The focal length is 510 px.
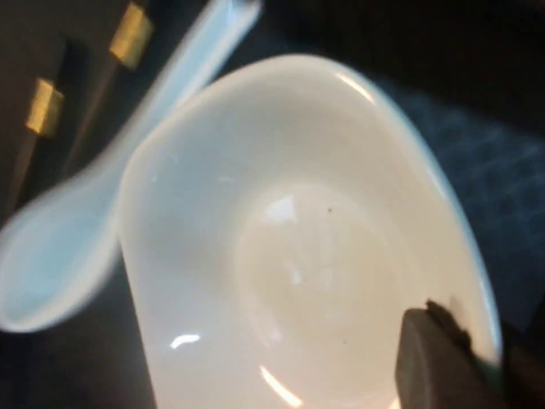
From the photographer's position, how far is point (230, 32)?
0.214 m

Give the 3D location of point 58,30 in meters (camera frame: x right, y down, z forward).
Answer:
(-0.095, -0.077, 0.228)

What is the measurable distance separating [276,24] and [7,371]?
0.697ft

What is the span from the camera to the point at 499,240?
20.2cm

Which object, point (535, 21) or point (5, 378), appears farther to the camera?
point (5, 378)

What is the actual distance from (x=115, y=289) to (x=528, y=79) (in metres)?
0.195

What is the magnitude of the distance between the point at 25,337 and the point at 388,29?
0.221m

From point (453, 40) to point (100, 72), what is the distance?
147mm

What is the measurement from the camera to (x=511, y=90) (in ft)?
0.641

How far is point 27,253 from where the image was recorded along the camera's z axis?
243 millimetres

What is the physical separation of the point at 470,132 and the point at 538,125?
2.3cm

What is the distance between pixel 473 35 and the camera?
19.4cm

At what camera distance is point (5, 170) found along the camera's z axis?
24.3cm

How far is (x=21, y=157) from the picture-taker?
0.790 ft

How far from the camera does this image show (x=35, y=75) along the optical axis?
0.766ft

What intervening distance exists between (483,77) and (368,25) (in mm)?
47

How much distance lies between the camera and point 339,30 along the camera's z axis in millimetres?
205

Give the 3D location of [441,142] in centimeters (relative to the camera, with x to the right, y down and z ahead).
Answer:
(6.6, -2.4, 20.4)

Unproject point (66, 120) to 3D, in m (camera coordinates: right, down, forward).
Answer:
(-0.094, -0.038, 0.234)
